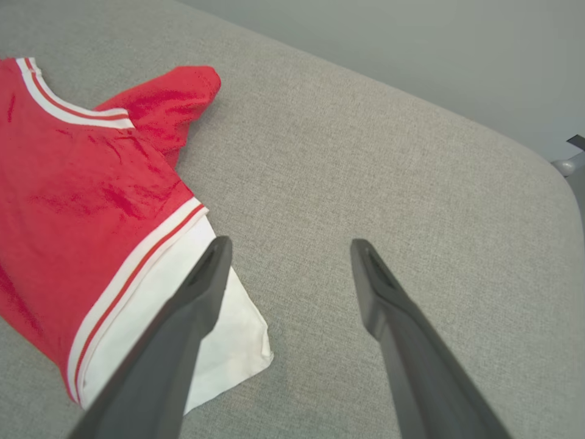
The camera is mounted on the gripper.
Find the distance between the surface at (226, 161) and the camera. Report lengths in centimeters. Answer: ~26.3 cm.
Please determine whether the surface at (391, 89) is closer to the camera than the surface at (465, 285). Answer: No.
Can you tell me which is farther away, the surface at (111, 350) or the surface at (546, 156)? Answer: The surface at (546, 156).
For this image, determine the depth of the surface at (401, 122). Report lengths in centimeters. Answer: ~32.9 cm.
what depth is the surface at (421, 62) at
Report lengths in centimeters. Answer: ~47.5 cm.
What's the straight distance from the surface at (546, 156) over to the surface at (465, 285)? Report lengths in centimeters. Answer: ~42.5 cm.
